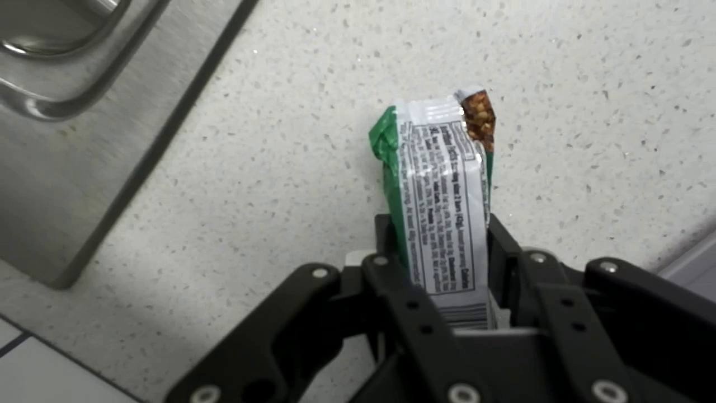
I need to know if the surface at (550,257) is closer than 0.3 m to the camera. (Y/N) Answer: Y
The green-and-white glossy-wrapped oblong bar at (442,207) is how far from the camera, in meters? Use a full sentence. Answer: The depth of the green-and-white glossy-wrapped oblong bar at (442,207) is 0.15 m.
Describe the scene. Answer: A black gripper holds a green and white wrapped snack bar over a pale speckled countertop. Part of a metal sink is at the top left, and white tiles with a dark line between them show at the bottom left.
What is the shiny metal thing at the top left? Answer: A stainless steel sink
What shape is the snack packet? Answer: A long, narrow rectangle
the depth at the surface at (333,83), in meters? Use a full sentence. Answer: The camera sees the surface at (333,83) at a depth of 0.19 m.
